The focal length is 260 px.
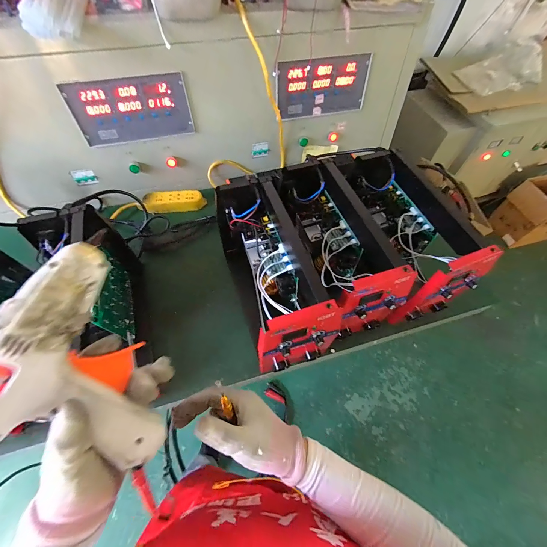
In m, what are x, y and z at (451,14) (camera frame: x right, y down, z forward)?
(0.960, -1.401, 1.429)

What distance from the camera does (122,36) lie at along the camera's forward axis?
54.7cm

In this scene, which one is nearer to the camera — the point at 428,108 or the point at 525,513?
the point at 525,513

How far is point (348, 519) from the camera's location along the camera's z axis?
28.0 centimetres

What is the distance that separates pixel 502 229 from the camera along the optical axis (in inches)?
76.43

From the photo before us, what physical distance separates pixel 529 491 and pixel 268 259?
155.8 cm

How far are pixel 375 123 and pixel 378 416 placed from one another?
1281 millimetres

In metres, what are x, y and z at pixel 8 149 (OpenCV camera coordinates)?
(-0.659, -0.308, 0.657)

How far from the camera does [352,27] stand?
2.116 feet

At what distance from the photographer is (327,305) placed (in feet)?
1.373

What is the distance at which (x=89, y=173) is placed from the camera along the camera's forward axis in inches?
28.49

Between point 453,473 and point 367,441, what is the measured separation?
427 mm

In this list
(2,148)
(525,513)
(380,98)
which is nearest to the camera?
(2,148)

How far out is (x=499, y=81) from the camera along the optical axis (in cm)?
146.7

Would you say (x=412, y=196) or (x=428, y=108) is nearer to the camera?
(x=412, y=196)

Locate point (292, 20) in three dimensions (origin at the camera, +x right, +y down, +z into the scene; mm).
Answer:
(43, -577, 602)

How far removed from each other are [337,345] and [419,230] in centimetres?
32.2

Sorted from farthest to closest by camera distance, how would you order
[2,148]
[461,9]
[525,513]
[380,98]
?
[461,9], [525,513], [380,98], [2,148]

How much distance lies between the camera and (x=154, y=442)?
9.51 inches

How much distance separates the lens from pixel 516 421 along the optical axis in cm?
123.7

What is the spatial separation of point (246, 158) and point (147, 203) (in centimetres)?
33.0

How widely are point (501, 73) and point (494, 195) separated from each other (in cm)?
78.7

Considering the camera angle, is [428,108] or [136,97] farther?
[428,108]
